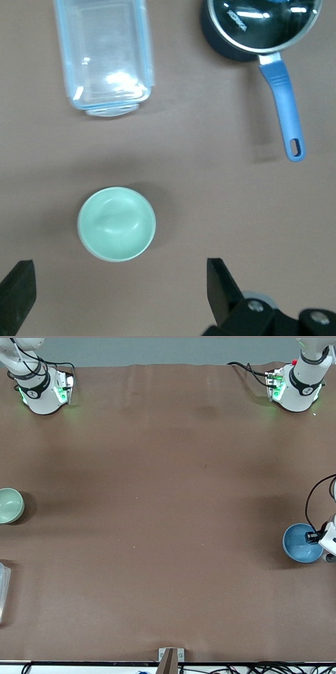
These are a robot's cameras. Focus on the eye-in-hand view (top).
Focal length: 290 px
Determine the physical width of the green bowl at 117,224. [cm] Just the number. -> 13.9
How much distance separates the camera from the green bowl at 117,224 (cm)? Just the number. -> 54.8
